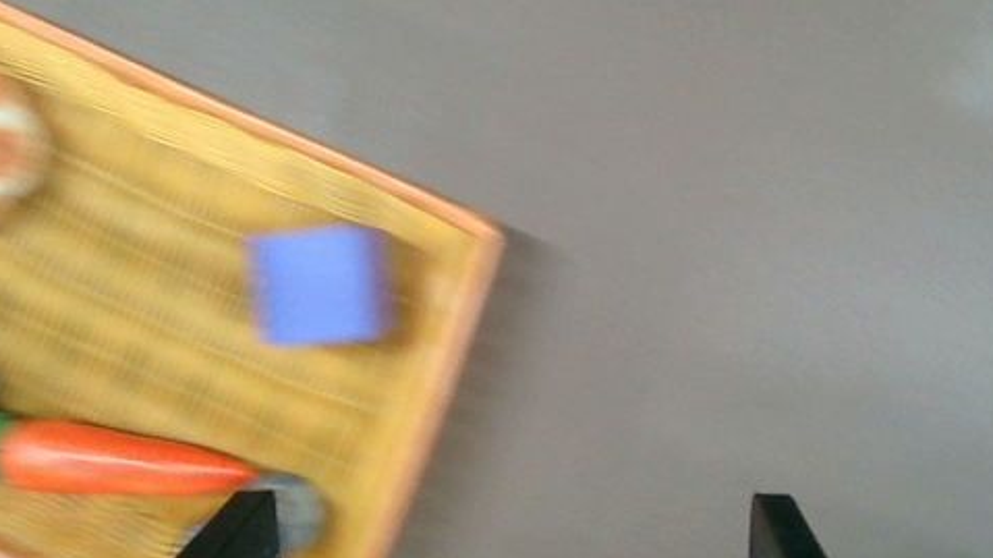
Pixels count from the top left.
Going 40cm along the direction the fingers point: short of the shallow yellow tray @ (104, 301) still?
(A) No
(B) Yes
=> A
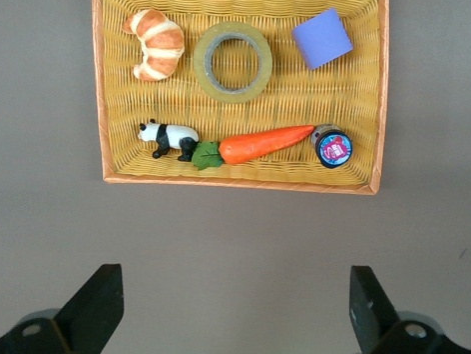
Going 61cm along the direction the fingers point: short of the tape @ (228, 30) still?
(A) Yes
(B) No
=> B
